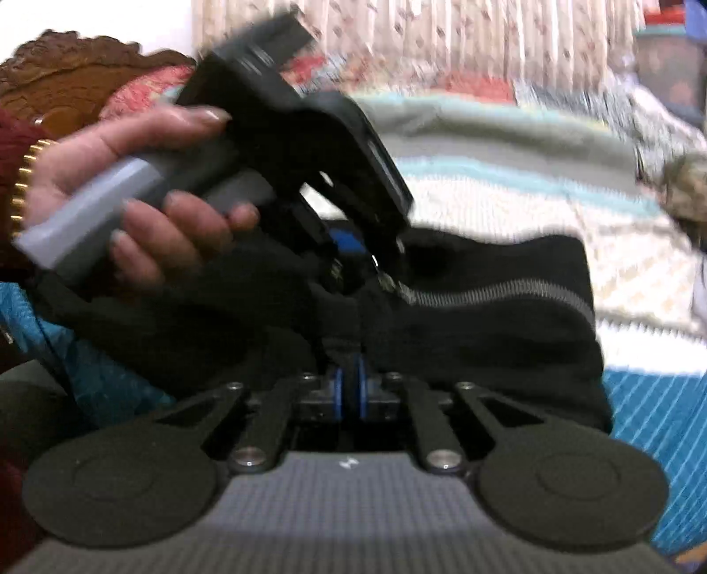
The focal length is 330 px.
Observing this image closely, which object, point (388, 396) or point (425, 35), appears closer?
point (388, 396)

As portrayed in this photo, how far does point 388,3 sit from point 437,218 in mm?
1208

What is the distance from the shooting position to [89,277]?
11.0 cm

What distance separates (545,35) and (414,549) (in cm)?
145.7

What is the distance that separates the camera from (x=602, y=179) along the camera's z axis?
18.45 inches

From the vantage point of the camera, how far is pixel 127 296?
13.3 centimetres

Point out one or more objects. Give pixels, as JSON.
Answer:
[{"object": "carved wooden headboard", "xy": [66, 93]}]

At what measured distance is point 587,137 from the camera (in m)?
0.499

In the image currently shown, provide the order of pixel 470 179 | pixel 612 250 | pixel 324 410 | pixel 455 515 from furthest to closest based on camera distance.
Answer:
pixel 470 179 > pixel 612 250 > pixel 324 410 > pixel 455 515

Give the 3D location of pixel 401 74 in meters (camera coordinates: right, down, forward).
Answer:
(0.167, -0.697, 0.931)

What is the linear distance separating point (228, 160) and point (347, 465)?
14.1 cm

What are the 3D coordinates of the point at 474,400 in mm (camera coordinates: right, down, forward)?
(32, 30, 78)

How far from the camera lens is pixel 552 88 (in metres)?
0.852

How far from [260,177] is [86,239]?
0.091 metres

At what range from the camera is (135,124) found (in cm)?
11.6

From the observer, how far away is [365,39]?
3.573 ft

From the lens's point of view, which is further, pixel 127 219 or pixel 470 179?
pixel 470 179

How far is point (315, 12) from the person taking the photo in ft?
3.469
